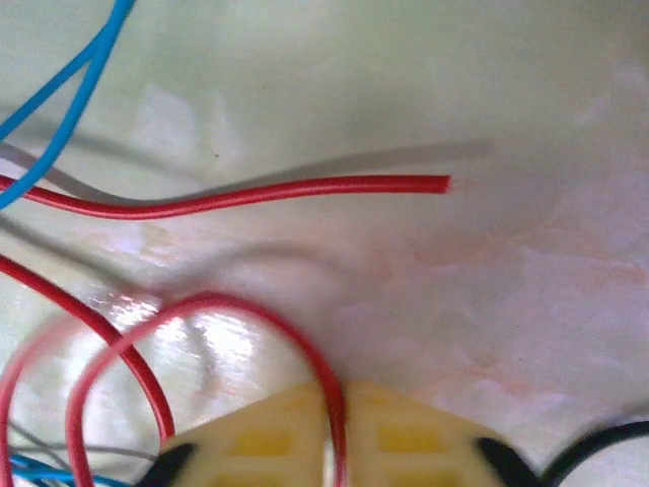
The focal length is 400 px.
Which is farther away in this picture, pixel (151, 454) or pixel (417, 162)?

pixel (151, 454)

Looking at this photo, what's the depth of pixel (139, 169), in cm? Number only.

8.6

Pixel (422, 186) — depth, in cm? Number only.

8.2

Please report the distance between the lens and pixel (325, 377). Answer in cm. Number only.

9.3

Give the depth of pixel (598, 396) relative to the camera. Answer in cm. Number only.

9.0

